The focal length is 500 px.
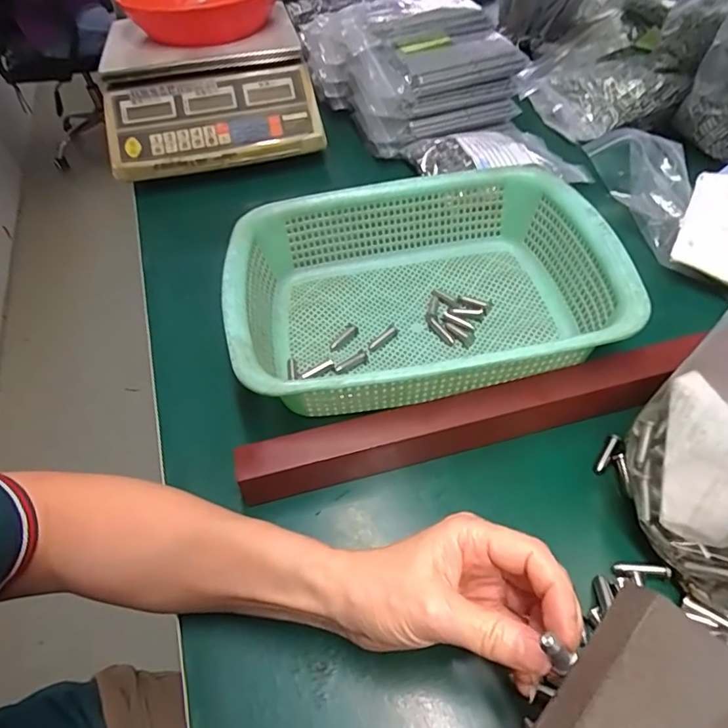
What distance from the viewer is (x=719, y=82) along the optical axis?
0.561 meters

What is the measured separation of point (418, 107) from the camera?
0.599 metres

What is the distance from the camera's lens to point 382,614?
22.5cm

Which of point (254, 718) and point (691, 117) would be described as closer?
point (254, 718)

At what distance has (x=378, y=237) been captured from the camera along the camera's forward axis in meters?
0.484

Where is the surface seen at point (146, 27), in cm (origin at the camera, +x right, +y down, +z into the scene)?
(-24.9, -38.6, 57.4)

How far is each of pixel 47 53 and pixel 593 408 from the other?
1.986 meters

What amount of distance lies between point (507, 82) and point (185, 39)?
39.0cm

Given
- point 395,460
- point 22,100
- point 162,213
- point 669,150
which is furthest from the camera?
point 22,100

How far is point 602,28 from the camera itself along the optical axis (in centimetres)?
71.3

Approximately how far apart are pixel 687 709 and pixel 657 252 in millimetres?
428

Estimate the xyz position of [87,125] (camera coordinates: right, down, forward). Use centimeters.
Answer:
(-114.0, -98.3, 206.5)

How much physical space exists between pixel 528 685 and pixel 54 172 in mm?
2265

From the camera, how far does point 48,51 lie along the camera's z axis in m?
1.584

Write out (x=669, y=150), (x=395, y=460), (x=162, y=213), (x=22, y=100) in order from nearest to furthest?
(x=395, y=460) → (x=669, y=150) → (x=162, y=213) → (x=22, y=100)

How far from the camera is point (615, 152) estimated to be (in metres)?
0.539

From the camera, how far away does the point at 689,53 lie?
61.4cm

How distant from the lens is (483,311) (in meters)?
0.446

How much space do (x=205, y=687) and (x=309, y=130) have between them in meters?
0.576

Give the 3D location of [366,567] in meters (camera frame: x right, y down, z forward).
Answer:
(0.001, 0.100, 0.246)

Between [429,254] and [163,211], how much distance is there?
312mm

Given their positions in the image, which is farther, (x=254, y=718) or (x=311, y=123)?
(x=311, y=123)

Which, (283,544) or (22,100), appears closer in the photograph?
(283,544)
